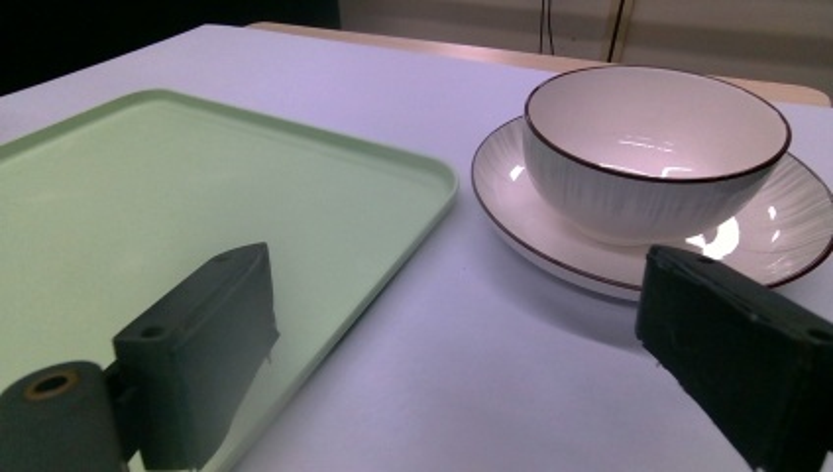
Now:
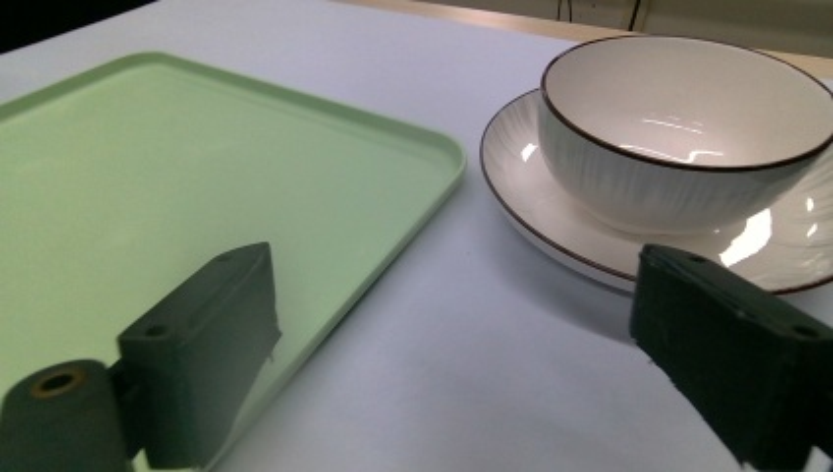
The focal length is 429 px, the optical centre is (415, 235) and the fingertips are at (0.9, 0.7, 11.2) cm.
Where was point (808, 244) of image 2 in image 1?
[772, 250]
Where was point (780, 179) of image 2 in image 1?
[742, 189]
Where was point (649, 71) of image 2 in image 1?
[621, 97]
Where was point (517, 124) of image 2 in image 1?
[504, 148]
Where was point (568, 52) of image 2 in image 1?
[548, 81]
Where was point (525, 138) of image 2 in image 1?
[512, 161]
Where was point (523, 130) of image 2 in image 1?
[510, 153]
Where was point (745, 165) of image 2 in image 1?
[710, 176]
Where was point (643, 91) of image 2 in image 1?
[617, 115]
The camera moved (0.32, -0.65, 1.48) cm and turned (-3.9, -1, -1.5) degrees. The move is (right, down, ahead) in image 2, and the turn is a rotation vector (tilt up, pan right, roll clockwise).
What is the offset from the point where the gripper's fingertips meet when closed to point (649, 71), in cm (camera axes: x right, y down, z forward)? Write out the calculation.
Match in image 1: (621, 97)
Lens distortion: small
With the camera's turn undone = (621, 97) rotated by (3.9, 1, 1.5) degrees = (640, 68)
Disparity in x = 640 - 649 = -9 px, too small to triangulate
Depth by eye ≈ 22.5 cm
Right of the camera ≈ 12.4 cm
Down from the camera ≈ -8.7 cm
From the fingertips = (right, down, depth) - fingertips = (12.4, -8.7, 22.5) - (0.9, 0.7, 11.2) = (11.5, -9.4, 11.3) cm
Between the fingers? no
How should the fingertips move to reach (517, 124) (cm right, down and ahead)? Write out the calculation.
Match in image 1: (504, 148)
Lens distortion: small
With the camera's turn undone = (504, 148) rotated by (3.9, 1, 1.5) degrees = (516, 119)
Disparity in y = 119 - 124 = -5 px, too small to triangulate
Depth by eye ≈ 26.8 cm
Right of the camera = (x - centre x) × depth / focal length = (517 - 415) × 26.8 / 429 = 6.4 cm
Down from the camera = (y - centre y) × depth / focal length = (124 - 235) × 26.8 / 429 = -6.9 cm
From the fingertips = (right, down, depth) - fingertips = (6.4, -6.9, 26.8) - (0.9, 0.7, 11.2) = (5.5, -7.6, 15.6) cm
Between the fingers? no
